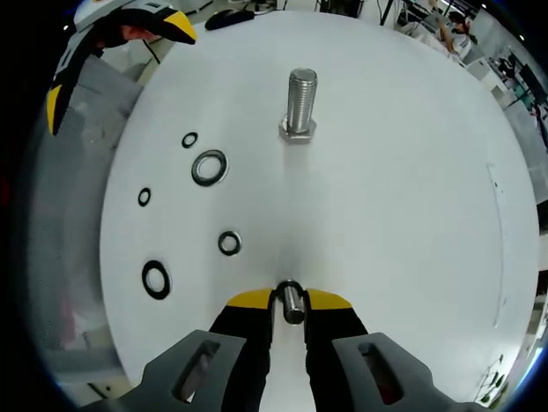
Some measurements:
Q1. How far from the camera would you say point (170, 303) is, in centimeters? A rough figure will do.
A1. 13

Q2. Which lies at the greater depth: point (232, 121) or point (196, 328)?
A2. point (232, 121)

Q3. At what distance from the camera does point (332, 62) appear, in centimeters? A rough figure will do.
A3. 20

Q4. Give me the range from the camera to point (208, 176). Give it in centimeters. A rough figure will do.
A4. 15

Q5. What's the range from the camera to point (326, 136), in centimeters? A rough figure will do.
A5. 16

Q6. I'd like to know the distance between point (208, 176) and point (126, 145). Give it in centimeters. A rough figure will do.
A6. 15

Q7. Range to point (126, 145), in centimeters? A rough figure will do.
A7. 18

